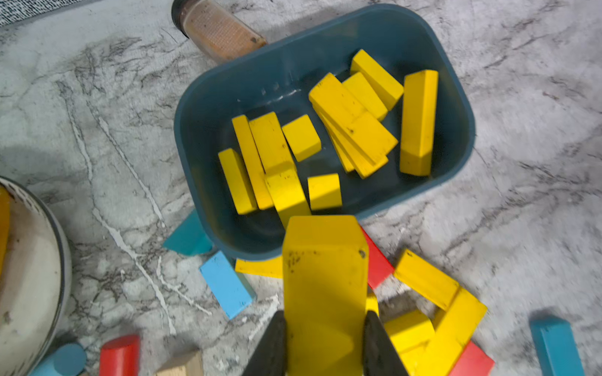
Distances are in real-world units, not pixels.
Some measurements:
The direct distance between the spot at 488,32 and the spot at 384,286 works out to 11.1 inches.
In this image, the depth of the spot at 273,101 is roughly 10.7 inches.
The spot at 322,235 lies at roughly 3.3 inches from the camera.
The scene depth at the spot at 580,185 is 9.3 inches.
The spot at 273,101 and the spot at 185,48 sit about 4.7 inches from each other.
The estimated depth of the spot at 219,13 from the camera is 9.6 inches.
